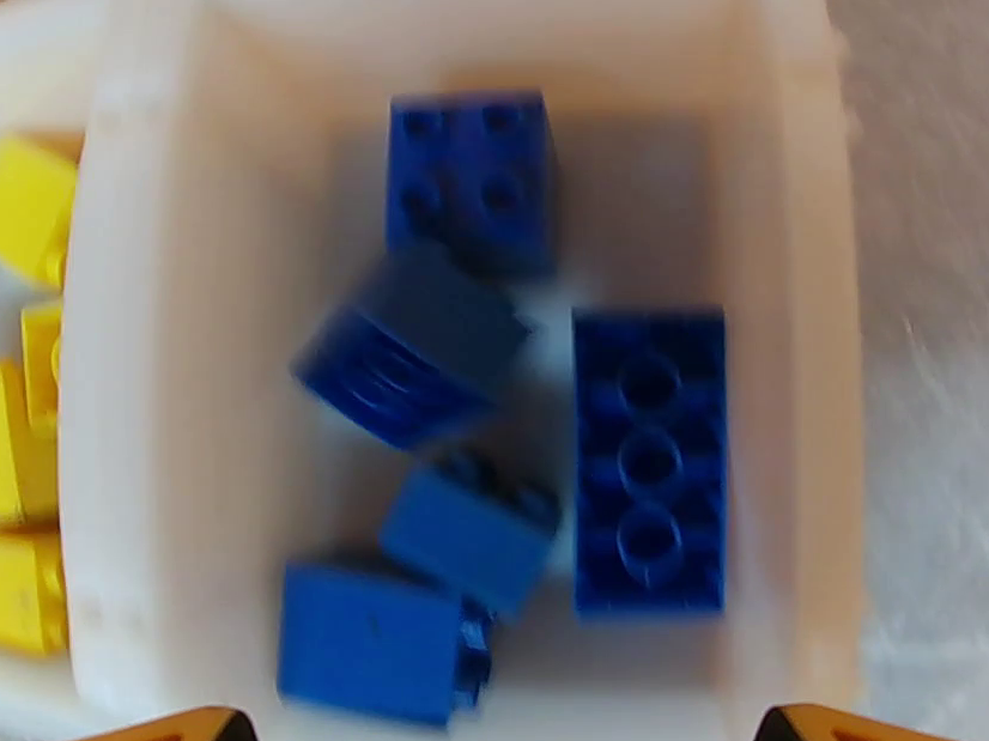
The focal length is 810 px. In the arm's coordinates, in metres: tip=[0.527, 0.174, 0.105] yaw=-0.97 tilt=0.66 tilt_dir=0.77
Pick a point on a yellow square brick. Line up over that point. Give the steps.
Yellow square brick: at (17, 214)
Where the gripper would land: (547, 604)
Offset right in the image ~ -0.136 m
Offset up in the image ~ 0.095 m
Image right, in the arm's axes = (cos(yaw), sin(yaw)) = (cos(-0.97), sin(-0.97)) = (0.565, -0.825)
Image up, in the arm's axes = (-sin(yaw), cos(yaw)) = (0.825, 0.565)
Move = offset right * image right + offset up * image up = -0.136 * (0.565, -0.825) + 0.095 * (0.825, 0.565) = (0.002, 0.166) m
New position = tip + move = (0.527, 0.174) + (0.002, 0.166) = (0.529, 0.340) m
Distance to move = sqrt(0.002**2 + 0.166**2) = 0.166 m
Lined up before the move (within 0.02 m)? 0.166 >= 0.02, so no
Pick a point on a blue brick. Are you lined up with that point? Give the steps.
Blue brick: at (650, 376)
Where the gripper would land: (547, 604)
Offset right in the image ~ 0.024 m
Offset up in the image ~ 0.050 m
Image right, in the arm's axes = (cos(yaw), sin(yaw)) = (cos(-0.97), sin(-0.97)) = (0.565, -0.825)
Image up, in the arm's axes = (-sin(yaw), cos(yaw)) = (0.825, 0.565)
Move = offset right * image right + offset up * image up = 0.024 * (0.565, -0.825) + 0.050 * (0.825, 0.565) = (0.055, 0.008) m
New position = tip + move = (0.527, 0.174) + (0.055, 0.008) = (0.582, 0.182) m
Distance to move = sqrt(0.055**2 + 0.008**2) = 0.056 m
Lined up (within 0.02 m)? 0.056 >= 0.02, so no
